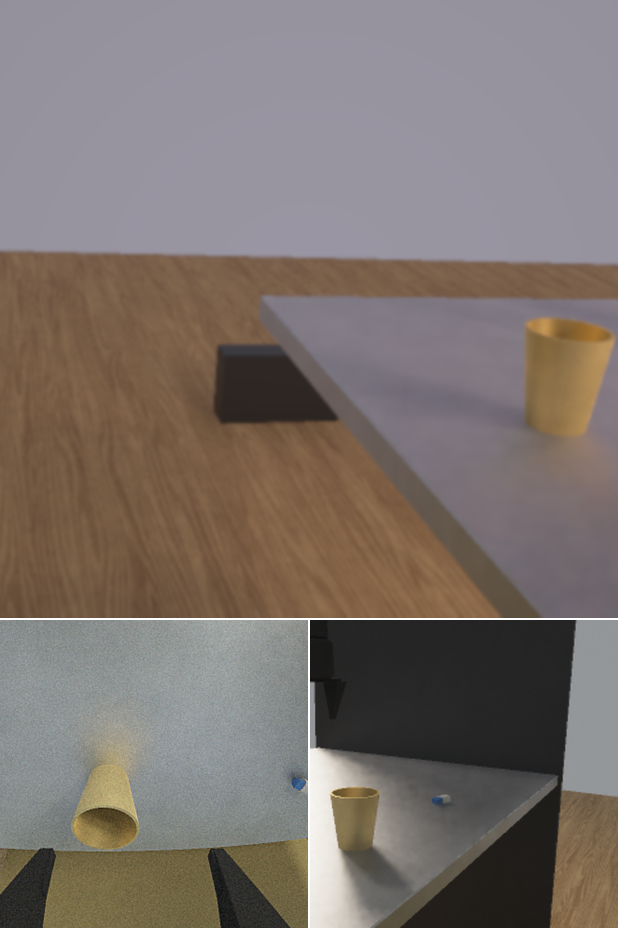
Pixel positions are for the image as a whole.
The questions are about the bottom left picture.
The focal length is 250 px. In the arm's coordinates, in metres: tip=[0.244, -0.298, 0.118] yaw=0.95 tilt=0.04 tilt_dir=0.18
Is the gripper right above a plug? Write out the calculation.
Plug: pixel (302, 785)
Where the gripper would land: (127, 712)
Error right in the image ≈ 0.258 m
Error up in the image ≈ -0.093 m
Image right, in the arm's axes = (cos(yaw), sin(yaw)) = (cos(0.95), sin(0.95)) = (0.582, 0.813)
Image up, in the arm's axes = (-sin(yaw), cos(yaw)) = (-0.813, 0.582)
Move = error right × image right + error up × image up = 0.258 × (0.582, 0.813) + (-0.093) × (-0.813, 0.582) = (0.226, 0.156) m
Goal = tip + move = (0.244, -0.298) + (0.226, 0.156) = (0.470, -0.142) m
Length of the move = √(0.226² + 0.156²) = 0.275 m
Lined up (within 0.02 m)? 0.275 ≥ 0.02, so no
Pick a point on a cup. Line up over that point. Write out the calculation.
Cup: pixel (106, 821)
Where the gripper would land: (127, 712)
Error right in the image ≈ -0.027 m
Error up in the image ≈ -0.120 m
Image right, in the arm's axes = (cos(yaw), sin(yaw)) = (cos(0.95), sin(0.95)) = (0.582, 0.813)
Image up, in the arm's axes = (-sin(yaw), cos(yaw)) = (-0.813, 0.582)
Move = error right × image right + error up × image up = -0.027 × (0.582, 0.813) + (-0.120) × (-0.813, 0.582) = (0.082, -0.092) m
Goal = tip + move = (0.244, -0.298) + (0.082, -0.092) = (0.326, -0.390) m
Length of the move = √(0.082² + (-0.092)²) = 0.123 m
Lined up already (within 0.02 m)? 0.123 ≥ 0.02, so no
